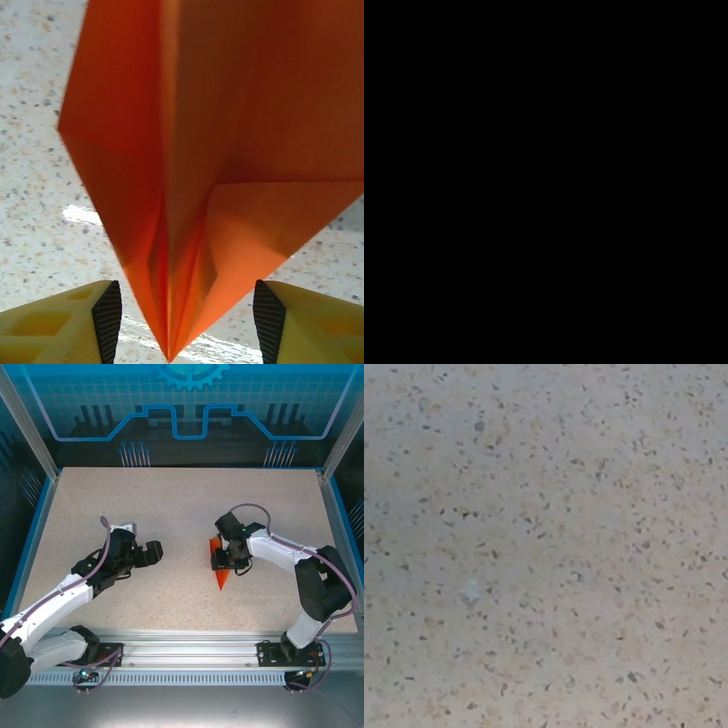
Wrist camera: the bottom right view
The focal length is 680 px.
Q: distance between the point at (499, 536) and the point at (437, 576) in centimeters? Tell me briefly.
Just about 3.1 centimeters.
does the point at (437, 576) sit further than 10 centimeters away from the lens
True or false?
true
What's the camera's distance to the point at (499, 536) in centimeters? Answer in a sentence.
I'd estimate 26.5 centimeters.
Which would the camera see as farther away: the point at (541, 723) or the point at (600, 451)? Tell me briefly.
Farther: the point at (600, 451)
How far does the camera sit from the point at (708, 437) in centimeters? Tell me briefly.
Close to 32.5 centimeters.
